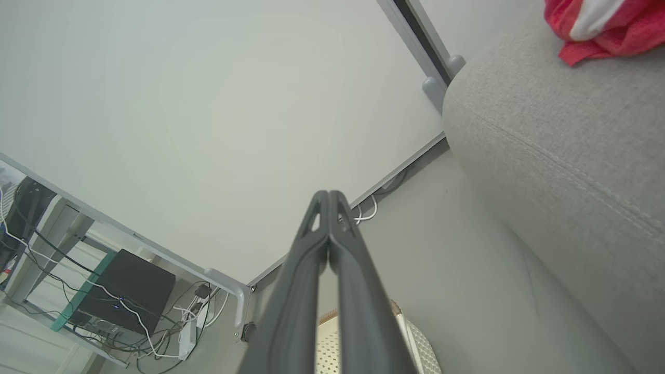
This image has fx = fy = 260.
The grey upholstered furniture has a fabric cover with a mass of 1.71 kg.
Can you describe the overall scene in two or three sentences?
The view is tilted and shows an indoor space with a large white panel, a grey floor and a grey upholstered piece of furniture with a red and white cloth on it. A gripper points into the scene, with a light-coloured perforated container partly hidden behind it. A tangle of cables and a dark box-like object are at the lower left.
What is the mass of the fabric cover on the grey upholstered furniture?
1.71 kg
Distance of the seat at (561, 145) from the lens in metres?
0.200 m.
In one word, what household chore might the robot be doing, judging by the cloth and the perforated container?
Tidying
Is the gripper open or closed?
Closed
